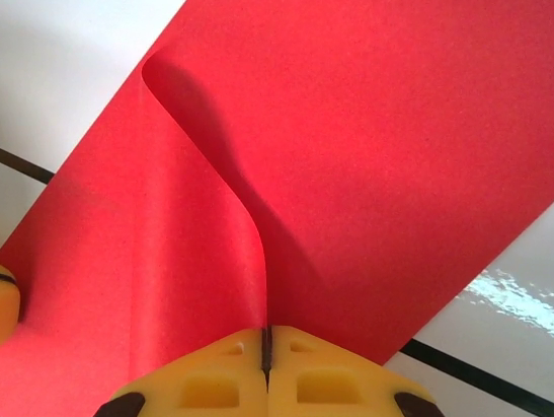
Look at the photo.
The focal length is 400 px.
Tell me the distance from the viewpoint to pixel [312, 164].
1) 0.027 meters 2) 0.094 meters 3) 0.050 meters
2) 0.094 meters
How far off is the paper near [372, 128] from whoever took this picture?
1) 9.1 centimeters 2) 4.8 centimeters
1) 9.1 centimeters
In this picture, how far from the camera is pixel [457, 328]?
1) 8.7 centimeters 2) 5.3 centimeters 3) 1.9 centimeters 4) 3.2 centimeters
1) 8.7 centimeters
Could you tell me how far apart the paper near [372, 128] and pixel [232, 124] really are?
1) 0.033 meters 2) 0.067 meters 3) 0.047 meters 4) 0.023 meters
1) 0.033 meters
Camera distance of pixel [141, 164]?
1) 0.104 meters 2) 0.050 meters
1) 0.104 meters
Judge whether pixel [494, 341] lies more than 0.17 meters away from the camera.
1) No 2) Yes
1) No
